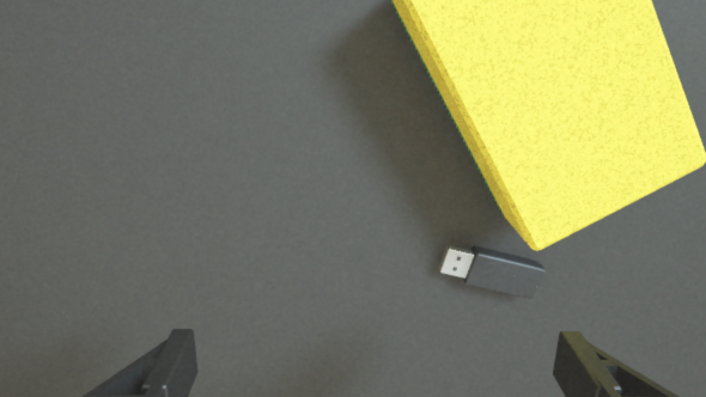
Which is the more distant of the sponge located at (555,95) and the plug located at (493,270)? the plug
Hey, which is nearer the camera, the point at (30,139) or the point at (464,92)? the point at (464,92)
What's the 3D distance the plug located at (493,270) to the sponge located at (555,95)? roughly 8.7cm
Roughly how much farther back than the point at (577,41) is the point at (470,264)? roughly 6.3cm
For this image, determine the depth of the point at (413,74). roughly 21.2cm
